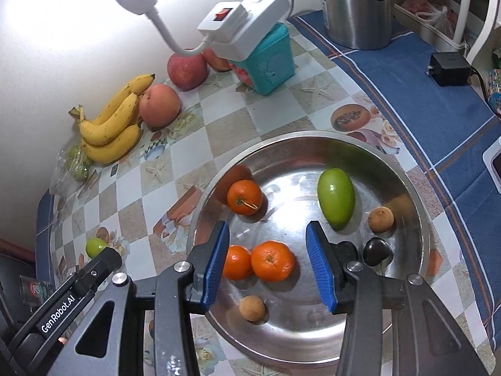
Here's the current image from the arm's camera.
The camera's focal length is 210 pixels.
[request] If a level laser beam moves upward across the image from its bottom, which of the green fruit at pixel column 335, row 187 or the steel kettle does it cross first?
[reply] The green fruit.
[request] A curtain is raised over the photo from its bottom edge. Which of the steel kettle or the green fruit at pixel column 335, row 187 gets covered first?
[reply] The green fruit.
